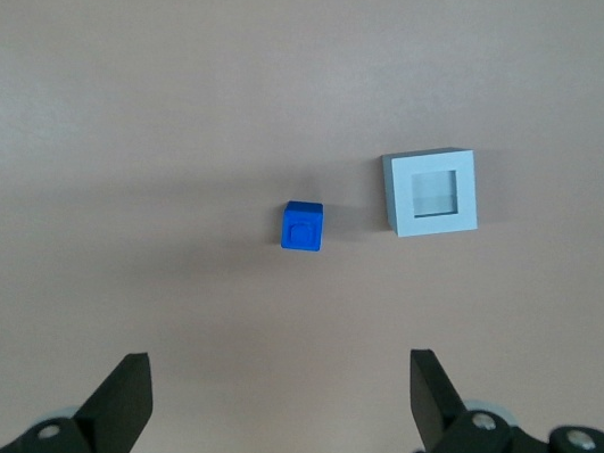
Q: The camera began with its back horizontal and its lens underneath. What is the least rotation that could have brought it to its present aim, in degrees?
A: 13
